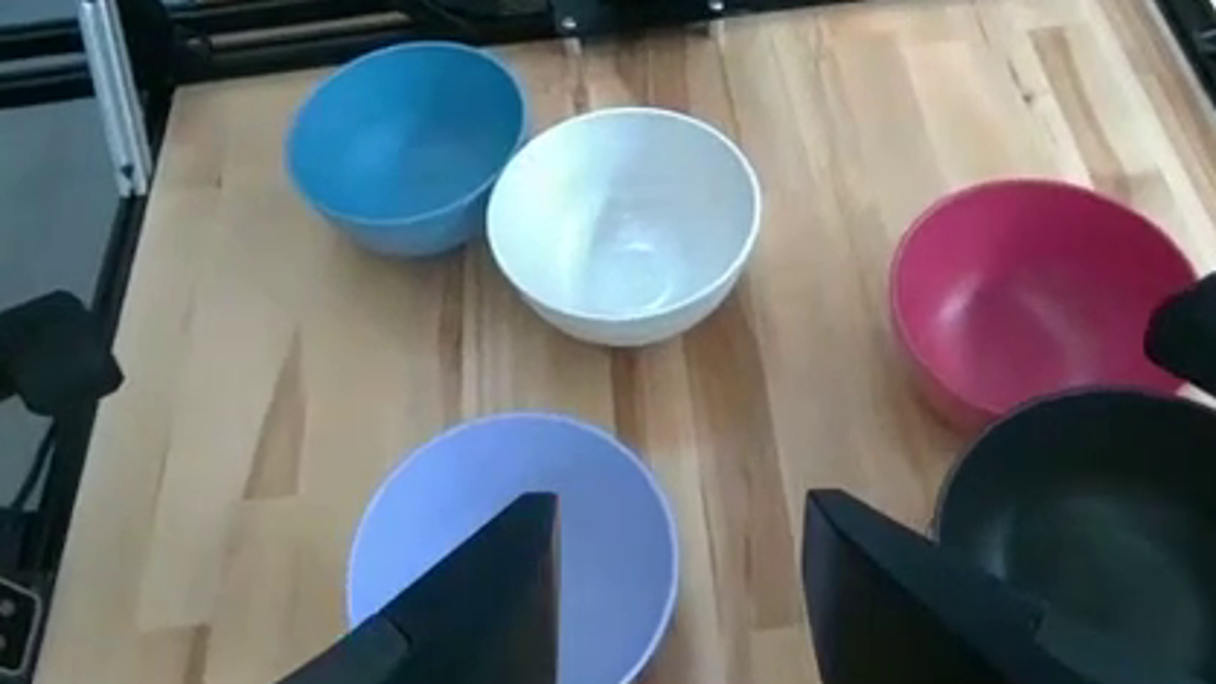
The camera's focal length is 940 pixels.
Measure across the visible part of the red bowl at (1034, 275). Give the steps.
True span: about 14.7 cm
Opposite edges: (894, 322), (1192, 266)
Span in pixels = sqrt((1192 - 894)^2 + (322 - 266)^2) = 303 px
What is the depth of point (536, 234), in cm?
55.1
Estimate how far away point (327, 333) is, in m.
0.59
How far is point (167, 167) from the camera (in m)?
0.68
